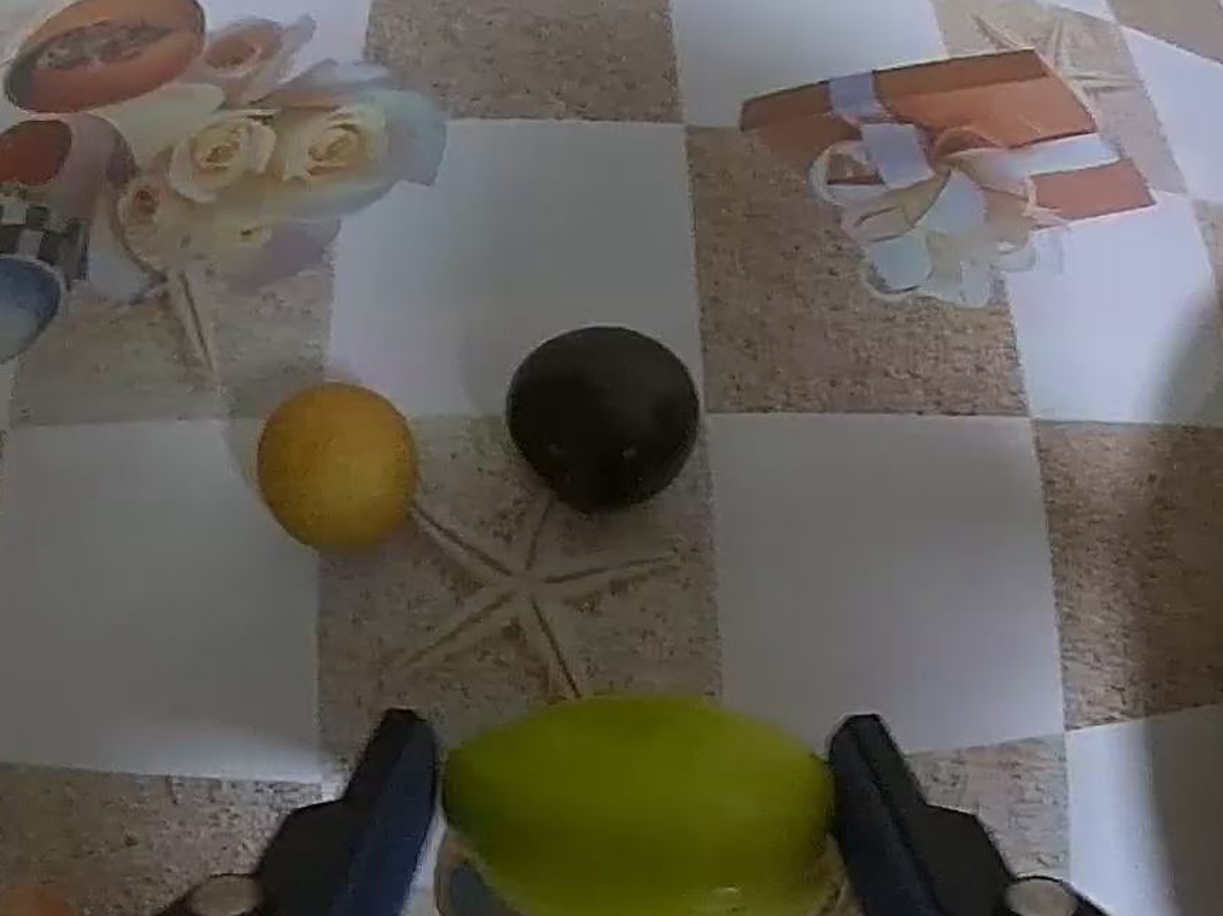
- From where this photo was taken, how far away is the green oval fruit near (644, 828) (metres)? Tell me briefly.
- 0.103 metres.
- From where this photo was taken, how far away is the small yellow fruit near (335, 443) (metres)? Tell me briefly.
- 0.122 metres.
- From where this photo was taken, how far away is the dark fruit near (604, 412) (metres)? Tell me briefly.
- 0.127 metres.
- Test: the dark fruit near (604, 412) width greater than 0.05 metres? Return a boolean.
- False
